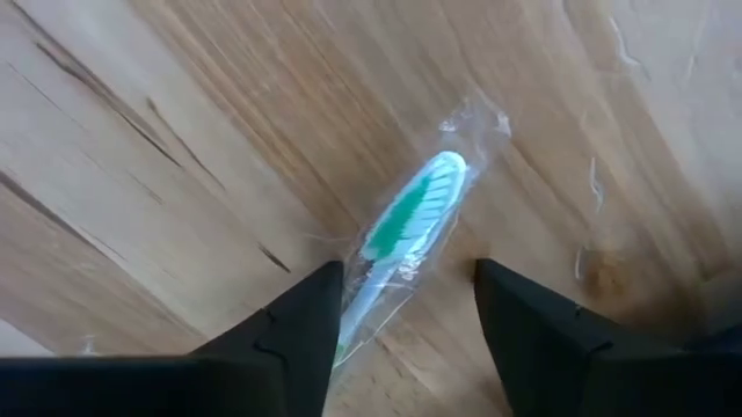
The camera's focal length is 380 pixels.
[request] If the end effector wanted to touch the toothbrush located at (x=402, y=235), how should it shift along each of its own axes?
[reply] 0.2 inches to the left; 0.6 inches up; 0.4 inches back
